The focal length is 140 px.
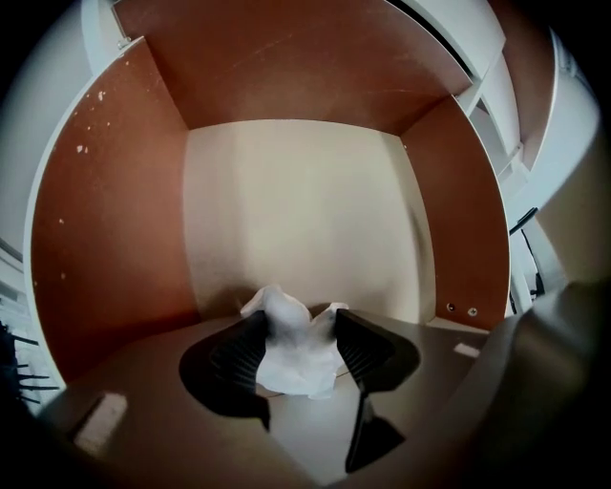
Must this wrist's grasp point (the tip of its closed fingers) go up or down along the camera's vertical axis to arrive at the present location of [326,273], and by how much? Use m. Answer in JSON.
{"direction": "up", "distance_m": 0.027}

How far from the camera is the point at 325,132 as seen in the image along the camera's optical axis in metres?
0.138

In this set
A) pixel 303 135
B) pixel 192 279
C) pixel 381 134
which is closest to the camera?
pixel 192 279

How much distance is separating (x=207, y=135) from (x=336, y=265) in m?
0.187

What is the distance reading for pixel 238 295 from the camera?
11.0 cm

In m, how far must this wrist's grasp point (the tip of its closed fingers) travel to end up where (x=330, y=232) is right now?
0.068

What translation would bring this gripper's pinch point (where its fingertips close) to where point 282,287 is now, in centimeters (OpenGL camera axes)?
(-2.7, 1.7, -0.7)

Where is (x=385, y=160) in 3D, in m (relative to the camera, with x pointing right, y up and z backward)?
(0.099, 0.102, -0.151)

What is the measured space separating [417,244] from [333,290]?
0.120m

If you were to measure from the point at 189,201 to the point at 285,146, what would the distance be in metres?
0.105

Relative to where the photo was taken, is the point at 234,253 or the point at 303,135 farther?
the point at 303,135

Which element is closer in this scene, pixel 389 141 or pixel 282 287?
pixel 282 287

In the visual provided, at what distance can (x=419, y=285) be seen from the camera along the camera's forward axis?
14.6cm

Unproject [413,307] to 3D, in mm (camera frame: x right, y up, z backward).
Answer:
(131, -77, -142)

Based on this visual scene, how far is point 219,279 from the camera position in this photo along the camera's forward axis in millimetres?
108

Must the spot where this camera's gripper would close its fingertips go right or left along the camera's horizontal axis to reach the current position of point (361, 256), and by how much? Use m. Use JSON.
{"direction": "right", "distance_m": 0.046}

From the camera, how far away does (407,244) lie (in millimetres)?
146

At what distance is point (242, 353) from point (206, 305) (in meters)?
0.063

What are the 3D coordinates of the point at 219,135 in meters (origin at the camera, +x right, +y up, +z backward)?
(-0.088, 0.112, -0.116)

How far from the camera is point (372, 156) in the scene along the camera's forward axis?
0.483 feet

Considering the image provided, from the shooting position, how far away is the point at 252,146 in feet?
0.398

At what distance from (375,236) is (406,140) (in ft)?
0.527

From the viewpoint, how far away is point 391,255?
14.0 centimetres

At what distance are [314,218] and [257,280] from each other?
0.237 ft

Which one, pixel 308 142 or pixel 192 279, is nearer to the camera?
pixel 192 279

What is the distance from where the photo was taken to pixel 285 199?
12.4cm

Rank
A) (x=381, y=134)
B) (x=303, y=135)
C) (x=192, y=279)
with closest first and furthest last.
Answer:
(x=192, y=279) < (x=303, y=135) < (x=381, y=134)
